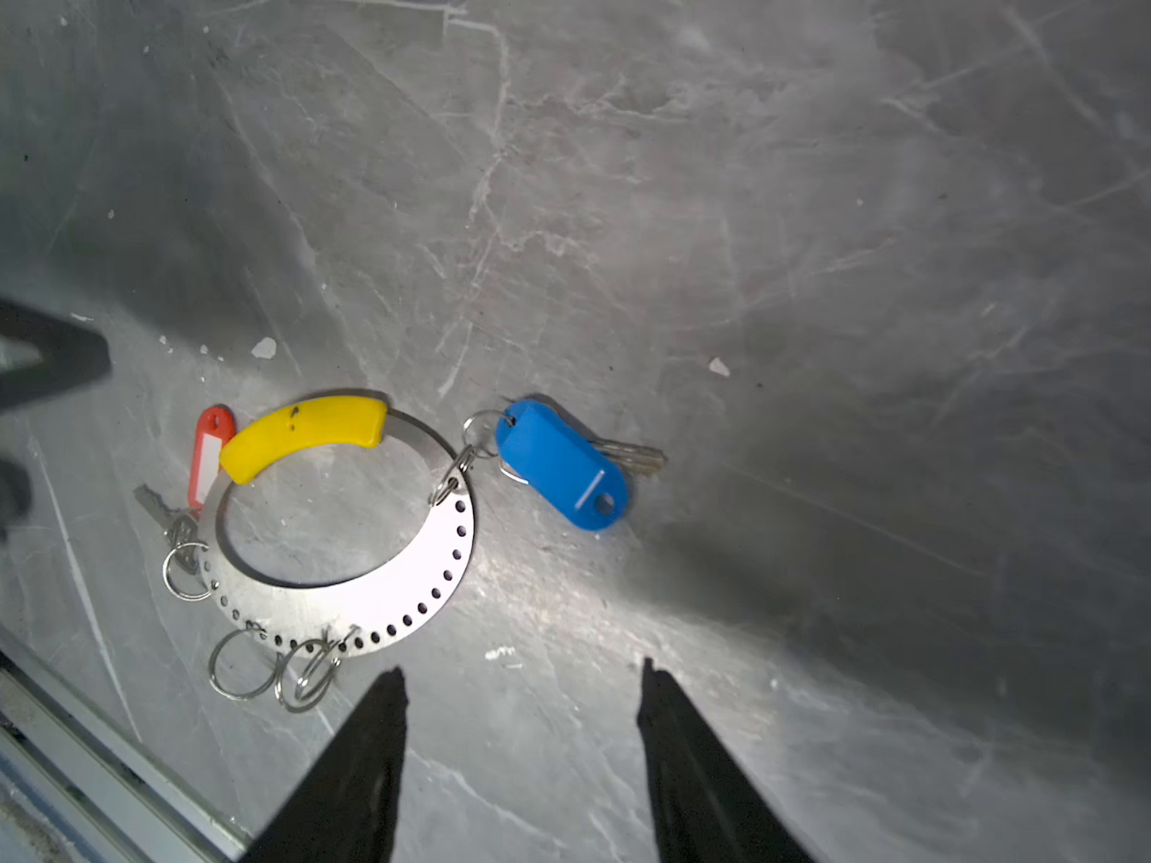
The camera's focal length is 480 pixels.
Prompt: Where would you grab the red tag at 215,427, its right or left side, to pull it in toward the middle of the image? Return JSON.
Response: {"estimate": "right"}

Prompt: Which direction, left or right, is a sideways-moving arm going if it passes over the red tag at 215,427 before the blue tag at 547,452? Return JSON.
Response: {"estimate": "right"}

